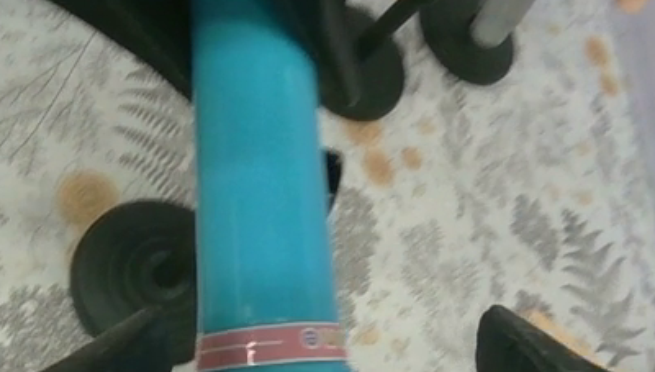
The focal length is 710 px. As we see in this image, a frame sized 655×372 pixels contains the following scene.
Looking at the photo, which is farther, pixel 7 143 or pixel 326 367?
pixel 7 143

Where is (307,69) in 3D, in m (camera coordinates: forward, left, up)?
(0.188, 0.005, 0.030)

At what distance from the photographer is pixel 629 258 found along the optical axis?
711 millimetres

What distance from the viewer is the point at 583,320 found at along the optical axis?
2.131ft

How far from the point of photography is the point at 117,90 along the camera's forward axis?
50.4cm

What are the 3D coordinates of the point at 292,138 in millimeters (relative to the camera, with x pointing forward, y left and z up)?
(177, 9, 12)

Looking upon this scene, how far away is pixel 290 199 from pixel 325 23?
4.5cm

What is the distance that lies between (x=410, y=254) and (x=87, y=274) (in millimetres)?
258

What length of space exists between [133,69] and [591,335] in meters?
0.463

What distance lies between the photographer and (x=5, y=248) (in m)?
0.429

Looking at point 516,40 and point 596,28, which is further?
point 596,28

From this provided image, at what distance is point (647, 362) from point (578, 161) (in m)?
0.209

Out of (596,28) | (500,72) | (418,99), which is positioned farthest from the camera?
(596,28)

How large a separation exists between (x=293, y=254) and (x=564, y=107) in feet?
2.087

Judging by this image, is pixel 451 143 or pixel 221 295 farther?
pixel 451 143

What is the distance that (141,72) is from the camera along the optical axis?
517 millimetres

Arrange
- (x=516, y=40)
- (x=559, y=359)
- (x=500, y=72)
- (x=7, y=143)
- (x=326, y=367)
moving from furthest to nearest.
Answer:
1. (x=516, y=40)
2. (x=500, y=72)
3. (x=7, y=143)
4. (x=326, y=367)
5. (x=559, y=359)

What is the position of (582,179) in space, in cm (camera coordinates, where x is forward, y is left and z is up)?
(71.7, -25.7, 0.6)

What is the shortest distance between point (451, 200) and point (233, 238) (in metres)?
0.471

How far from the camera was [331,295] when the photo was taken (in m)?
0.174

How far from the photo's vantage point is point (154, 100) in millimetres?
515

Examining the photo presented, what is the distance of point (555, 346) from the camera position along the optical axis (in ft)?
0.374

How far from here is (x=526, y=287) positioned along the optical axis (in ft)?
2.061
